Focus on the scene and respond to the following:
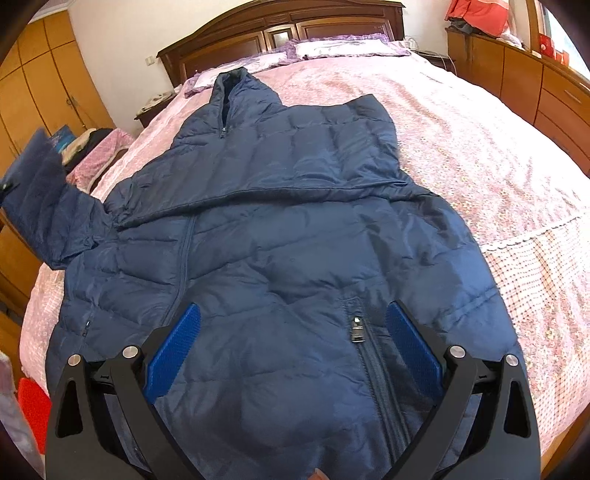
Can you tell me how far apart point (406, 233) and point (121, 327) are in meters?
0.303

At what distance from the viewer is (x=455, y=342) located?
118mm

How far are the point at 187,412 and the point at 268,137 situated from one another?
352mm

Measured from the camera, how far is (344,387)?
0.431 ft

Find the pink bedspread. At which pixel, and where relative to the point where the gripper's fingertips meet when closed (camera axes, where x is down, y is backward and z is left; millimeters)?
[479,148], offset (-208, -156, -337)

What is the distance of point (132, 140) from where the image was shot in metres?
1.391

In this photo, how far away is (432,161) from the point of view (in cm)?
27.5

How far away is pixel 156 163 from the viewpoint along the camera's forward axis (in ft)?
1.298

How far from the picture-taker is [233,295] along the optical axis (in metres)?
0.187

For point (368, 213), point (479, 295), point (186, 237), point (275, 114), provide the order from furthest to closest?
point (275, 114) > point (186, 237) > point (368, 213) > point (479, 295)

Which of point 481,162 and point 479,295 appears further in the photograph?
point 481,162

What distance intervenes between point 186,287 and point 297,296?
11.6 centimetres

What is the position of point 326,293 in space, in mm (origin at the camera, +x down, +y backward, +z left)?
(40, -177, -25)

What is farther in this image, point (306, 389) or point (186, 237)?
point (186, 237)

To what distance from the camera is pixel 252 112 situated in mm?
410

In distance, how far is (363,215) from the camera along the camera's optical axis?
209 mm

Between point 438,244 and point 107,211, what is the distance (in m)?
0.558

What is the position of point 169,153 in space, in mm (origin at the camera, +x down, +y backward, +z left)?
(-186, -401, 259)

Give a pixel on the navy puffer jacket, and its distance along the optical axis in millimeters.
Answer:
[280,236], 215 millimeters
